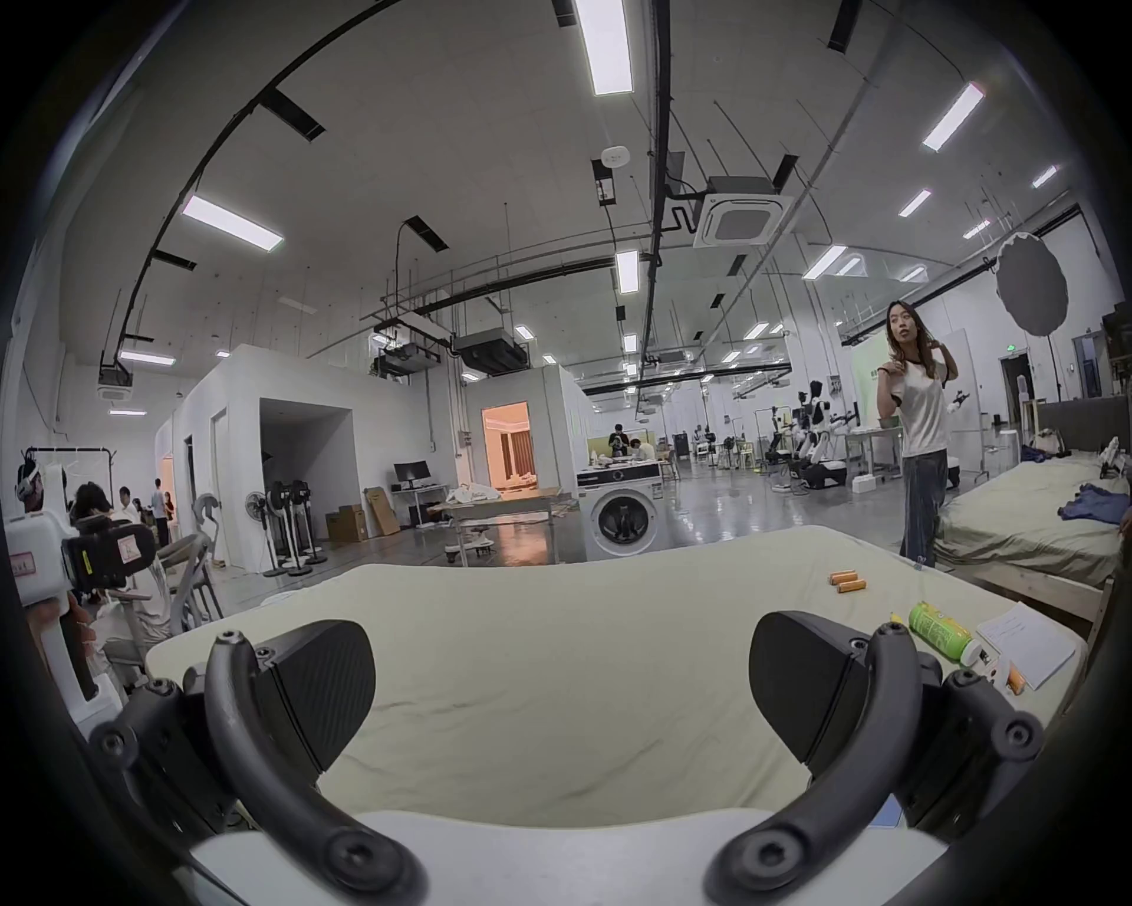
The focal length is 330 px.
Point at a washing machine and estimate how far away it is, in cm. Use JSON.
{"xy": [622, 498], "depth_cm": 233.9}
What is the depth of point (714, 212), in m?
2.754
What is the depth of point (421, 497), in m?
6.423
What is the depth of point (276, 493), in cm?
299.0
